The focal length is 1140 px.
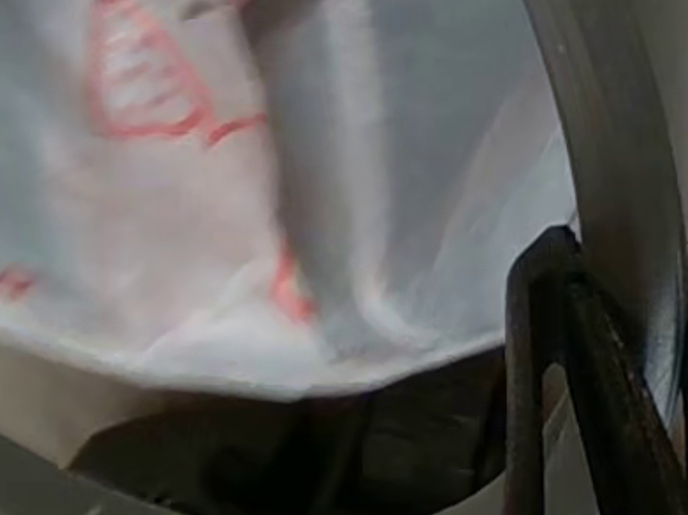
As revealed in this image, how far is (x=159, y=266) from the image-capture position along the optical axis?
24.4 centimetres

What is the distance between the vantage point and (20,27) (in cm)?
24.4

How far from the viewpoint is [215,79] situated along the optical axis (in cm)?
24.6

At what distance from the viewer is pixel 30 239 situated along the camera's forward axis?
242 millimetres

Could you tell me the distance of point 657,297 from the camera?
0.114 m
